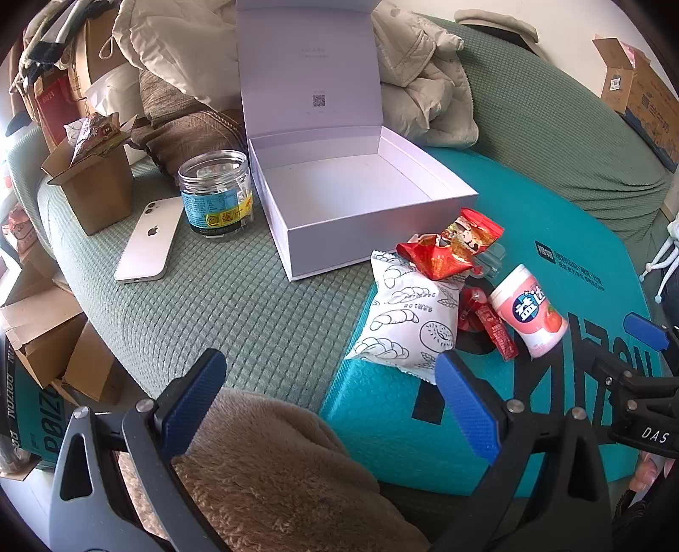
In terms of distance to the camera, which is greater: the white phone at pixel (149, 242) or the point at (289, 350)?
It's the white phone at pixel (149, 242).

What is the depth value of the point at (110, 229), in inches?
Maybe 10.6 in.

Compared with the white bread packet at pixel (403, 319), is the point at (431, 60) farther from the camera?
Yes.

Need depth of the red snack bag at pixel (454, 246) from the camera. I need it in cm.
Around 17.6 cm.

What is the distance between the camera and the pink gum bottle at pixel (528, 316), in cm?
It's 18.2 cm away.

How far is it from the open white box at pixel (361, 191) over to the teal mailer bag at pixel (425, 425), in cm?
Estimated: 28.4 cm.

